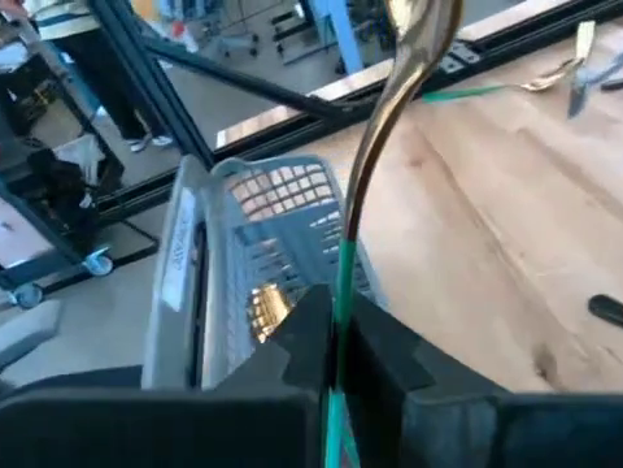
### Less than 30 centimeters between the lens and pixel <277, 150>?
no

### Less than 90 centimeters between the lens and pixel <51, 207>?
yes

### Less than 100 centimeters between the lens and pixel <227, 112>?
no

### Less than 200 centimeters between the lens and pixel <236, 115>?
no

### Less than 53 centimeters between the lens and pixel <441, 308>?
yes

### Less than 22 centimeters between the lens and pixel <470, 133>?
no

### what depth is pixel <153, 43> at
53.7 centimeters

